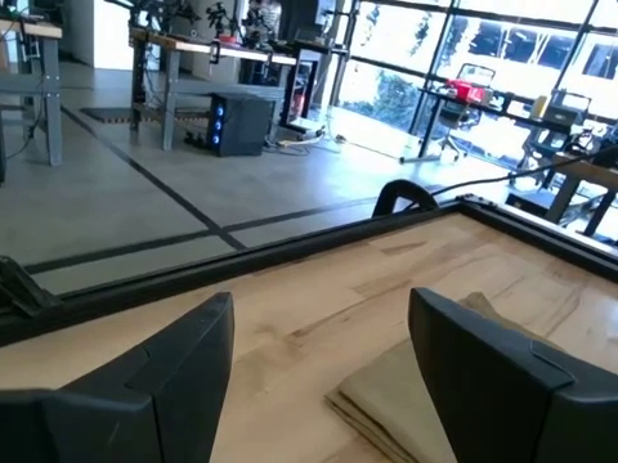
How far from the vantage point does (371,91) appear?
4.931 metres

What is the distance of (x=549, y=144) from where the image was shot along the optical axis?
144.16 inches

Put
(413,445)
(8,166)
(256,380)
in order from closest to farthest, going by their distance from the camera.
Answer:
(413,445), (256,380), (8,166)

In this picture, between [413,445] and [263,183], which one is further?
[263,183]

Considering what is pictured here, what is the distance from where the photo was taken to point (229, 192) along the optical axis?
112.62 inches

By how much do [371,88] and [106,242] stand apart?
3835 mm

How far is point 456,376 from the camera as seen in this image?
0.084m

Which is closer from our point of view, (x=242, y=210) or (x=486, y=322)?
(x=486, y=322)

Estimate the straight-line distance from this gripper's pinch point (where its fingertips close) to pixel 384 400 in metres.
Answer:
0.227

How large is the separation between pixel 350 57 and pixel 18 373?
205.65 inches

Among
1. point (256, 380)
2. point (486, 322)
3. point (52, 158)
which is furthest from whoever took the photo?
point (52, 158)

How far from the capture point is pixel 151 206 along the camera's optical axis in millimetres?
2404

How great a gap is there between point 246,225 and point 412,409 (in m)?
2.224

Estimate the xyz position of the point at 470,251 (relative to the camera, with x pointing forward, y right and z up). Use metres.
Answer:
(0.636, 0.239, -0.030)

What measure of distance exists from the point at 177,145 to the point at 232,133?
0.497 meters

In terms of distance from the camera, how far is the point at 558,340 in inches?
18.32

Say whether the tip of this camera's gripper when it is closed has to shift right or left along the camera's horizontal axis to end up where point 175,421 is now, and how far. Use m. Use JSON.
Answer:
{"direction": "left", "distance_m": 0.024}

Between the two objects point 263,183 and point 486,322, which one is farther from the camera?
point 263,183

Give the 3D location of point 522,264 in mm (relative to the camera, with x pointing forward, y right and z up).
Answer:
(639, 315, -49)

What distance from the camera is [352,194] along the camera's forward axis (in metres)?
3.347

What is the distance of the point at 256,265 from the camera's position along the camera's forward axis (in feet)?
1.487

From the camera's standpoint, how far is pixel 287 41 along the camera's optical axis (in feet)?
11.847

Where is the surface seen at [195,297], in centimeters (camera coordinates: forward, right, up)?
(38.4, -10.7, -6.2)

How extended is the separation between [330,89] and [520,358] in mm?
5325

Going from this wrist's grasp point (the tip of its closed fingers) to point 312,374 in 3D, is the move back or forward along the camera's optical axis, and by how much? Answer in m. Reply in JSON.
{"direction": "forward", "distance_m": 0.223}

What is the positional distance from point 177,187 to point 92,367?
2.575 m

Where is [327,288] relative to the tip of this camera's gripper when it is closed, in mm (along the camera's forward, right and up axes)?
(345, 17, -42)
